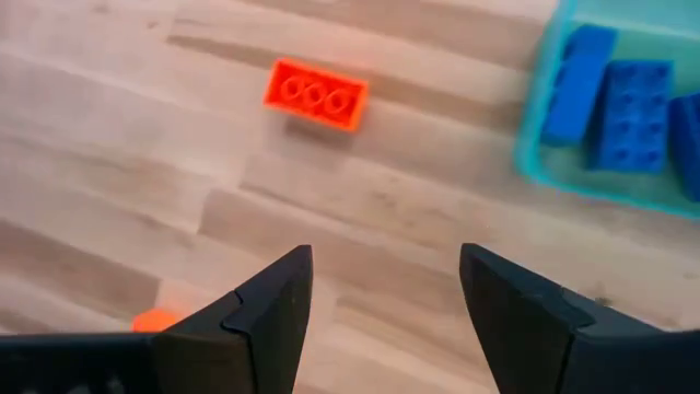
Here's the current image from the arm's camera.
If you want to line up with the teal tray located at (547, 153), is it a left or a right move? right
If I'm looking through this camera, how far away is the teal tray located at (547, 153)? roughly 24 cm
